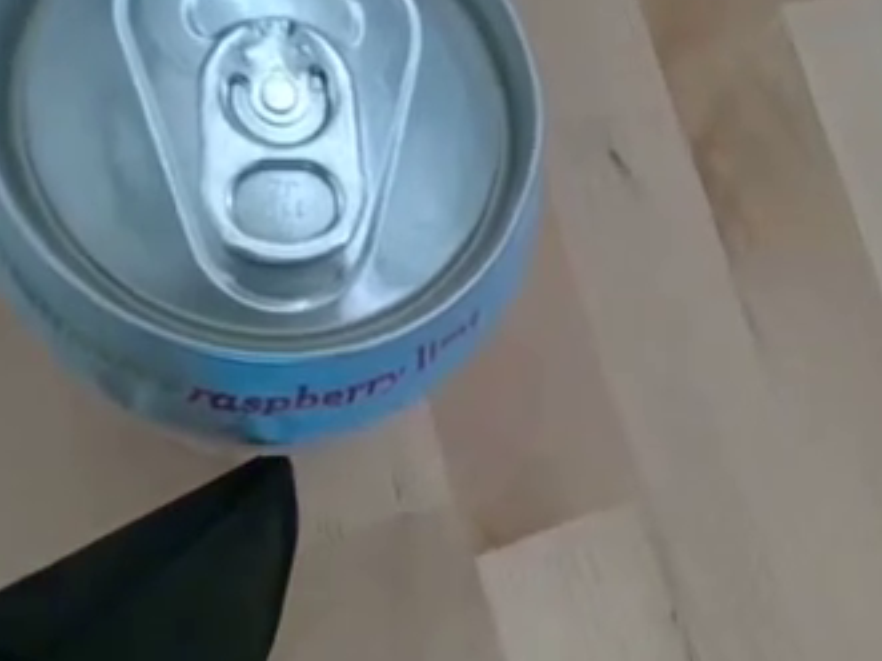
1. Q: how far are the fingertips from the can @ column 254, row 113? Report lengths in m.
0.061 m
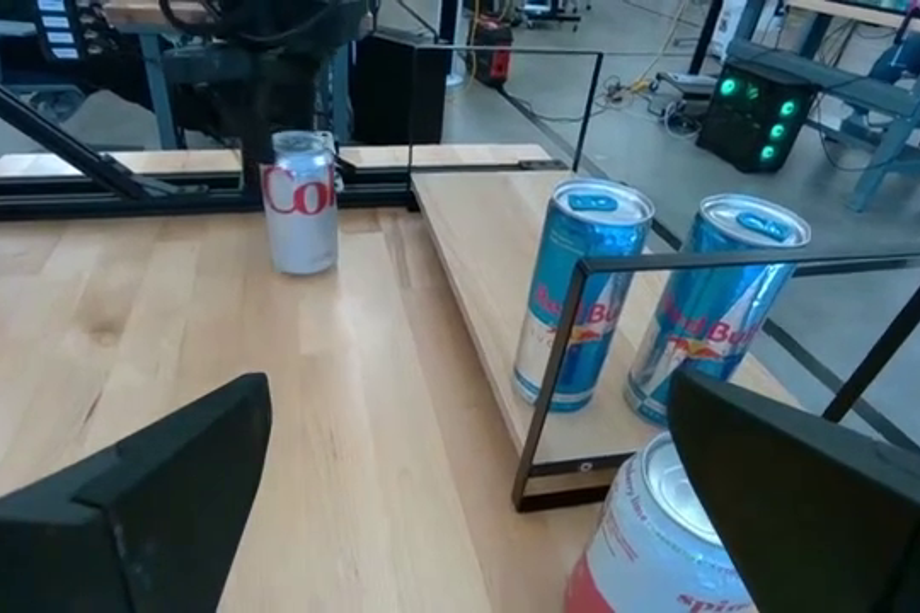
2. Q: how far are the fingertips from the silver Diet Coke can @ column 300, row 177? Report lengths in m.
0.397 m
